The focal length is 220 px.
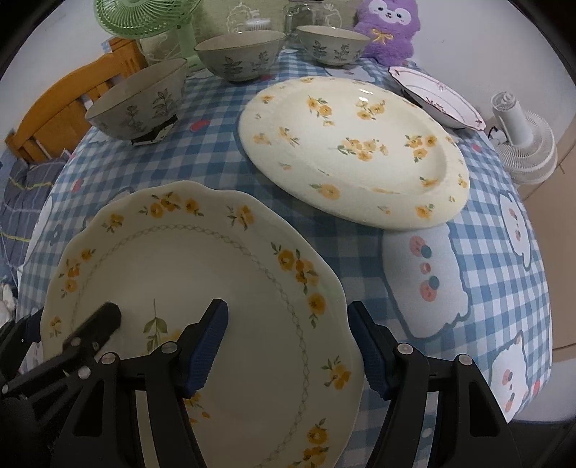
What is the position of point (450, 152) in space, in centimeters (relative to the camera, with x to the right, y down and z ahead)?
(15.1, -8.7, 14.9)

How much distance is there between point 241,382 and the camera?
106 millimetres

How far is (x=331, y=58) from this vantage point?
9.80 inches

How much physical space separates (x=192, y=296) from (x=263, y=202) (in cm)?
8.2

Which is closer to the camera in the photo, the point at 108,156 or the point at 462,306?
the point at 462,306

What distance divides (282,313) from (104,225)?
137 millimetres

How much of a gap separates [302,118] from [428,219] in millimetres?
144

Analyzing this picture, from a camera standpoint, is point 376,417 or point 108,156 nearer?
point 376,417

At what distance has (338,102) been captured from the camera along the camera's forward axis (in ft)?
0.647

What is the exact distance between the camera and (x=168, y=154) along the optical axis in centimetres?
18.6

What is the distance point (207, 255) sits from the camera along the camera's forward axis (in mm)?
130

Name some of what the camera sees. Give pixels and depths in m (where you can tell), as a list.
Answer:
- small pink-trimmed plate (435, 94): 0.254 m
- large oval flowered plate (352, 151): 0.175 m
- white fan (522, 144)

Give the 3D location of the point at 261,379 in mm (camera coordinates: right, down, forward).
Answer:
(-14, 72, 105)

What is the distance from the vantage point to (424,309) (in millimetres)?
127

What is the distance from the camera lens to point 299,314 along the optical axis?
108 mm

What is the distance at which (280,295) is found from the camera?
11.5 centimetres

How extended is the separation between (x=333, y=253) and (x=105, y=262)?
0.164 m
